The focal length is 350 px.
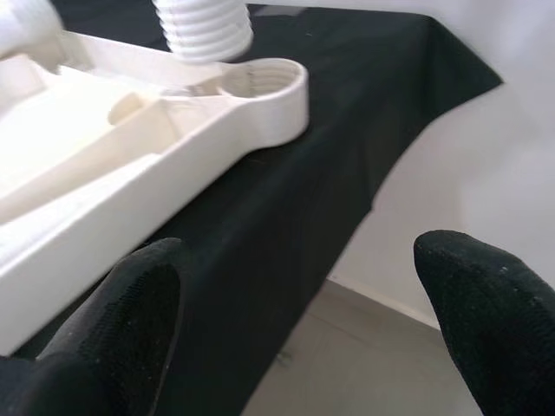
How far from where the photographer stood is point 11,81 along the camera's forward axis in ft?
1.073

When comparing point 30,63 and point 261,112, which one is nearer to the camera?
point 261,112

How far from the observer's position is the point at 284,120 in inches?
8.79

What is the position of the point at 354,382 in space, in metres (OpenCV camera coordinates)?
(0.167, 0.405, 0.820)

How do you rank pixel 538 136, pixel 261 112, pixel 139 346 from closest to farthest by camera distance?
pixel 139 346
pixel 261 112
pixel 538 136

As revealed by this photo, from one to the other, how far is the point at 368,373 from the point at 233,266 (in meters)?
0.767

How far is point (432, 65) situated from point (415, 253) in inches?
13.74

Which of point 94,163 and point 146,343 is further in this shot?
point 94,163

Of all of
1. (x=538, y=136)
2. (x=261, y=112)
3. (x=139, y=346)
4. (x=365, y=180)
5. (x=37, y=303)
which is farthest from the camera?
(x=538, y=136)

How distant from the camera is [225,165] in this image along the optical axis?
211 millimetres

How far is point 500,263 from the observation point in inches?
2.90

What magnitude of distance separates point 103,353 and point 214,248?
0.126m

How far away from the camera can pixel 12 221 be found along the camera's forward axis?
0.172 metres

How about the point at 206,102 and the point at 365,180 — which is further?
the point at 365,180

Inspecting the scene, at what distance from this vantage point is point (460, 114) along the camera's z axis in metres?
0.443

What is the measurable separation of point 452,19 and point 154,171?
0.368 meters

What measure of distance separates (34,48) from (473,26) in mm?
442

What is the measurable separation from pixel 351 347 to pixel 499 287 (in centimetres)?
86.5

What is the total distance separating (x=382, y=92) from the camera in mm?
297

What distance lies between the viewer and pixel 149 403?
68mm

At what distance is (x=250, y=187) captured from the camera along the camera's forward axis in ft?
0.700

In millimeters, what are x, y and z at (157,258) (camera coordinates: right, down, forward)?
(-29, 12, 83)

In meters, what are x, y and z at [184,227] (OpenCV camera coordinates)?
(-0.054, 0.011, 0.197)
